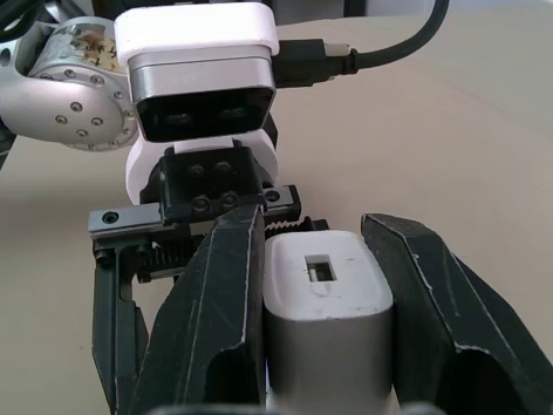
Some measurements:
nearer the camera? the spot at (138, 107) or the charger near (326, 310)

The charger near (326, 310) is nearer.

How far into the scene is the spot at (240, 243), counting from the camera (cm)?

Maybe 7.7 cm.

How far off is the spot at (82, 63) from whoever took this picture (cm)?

It's about 21.8 cm away.

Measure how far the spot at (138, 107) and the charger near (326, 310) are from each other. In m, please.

Approximately 0.087 m.

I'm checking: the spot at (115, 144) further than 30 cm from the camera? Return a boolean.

false

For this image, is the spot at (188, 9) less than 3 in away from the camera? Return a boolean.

false

